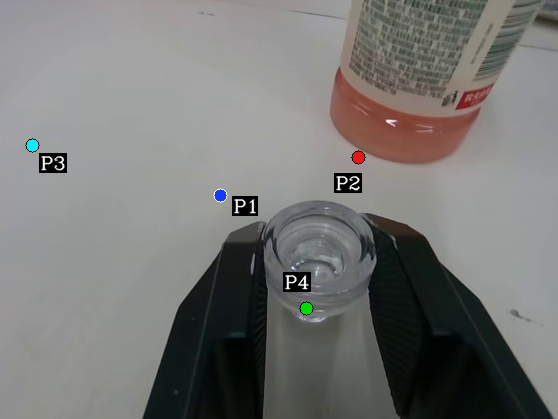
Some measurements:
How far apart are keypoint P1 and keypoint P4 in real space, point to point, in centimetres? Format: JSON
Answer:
{"result_cm": 5.8}
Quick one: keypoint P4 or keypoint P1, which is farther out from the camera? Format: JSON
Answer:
{"result": "keypoint P1"}
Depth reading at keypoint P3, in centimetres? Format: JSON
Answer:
{"result_cm": 13.6}
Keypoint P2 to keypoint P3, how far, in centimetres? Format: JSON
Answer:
{"result_cm": 13.0}
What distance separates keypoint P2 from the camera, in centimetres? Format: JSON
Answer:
{"result_cm": 14.6}
